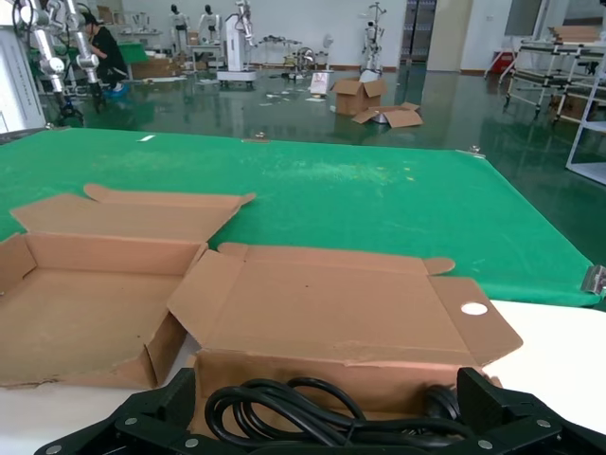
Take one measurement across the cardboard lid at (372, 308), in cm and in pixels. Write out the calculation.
True size ≈ 31.4 cm
Edges: (173, 293), (502, 319)
Size in pixels = √((502 − 173)² + (319 − 293)²) = 330 px
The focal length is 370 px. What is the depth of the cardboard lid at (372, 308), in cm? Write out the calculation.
Depth = focal length × true size / size in pixels = 370 × 31.4 / 330 = 35.2 cm
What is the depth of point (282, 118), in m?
3.812
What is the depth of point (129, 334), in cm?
38.6
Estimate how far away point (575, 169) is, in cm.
260.1
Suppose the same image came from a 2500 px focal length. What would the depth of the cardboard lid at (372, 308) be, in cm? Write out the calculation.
Depth = focal length × true size / size in pixels = 2500 × 31.4 / 330 = 237.9 cm
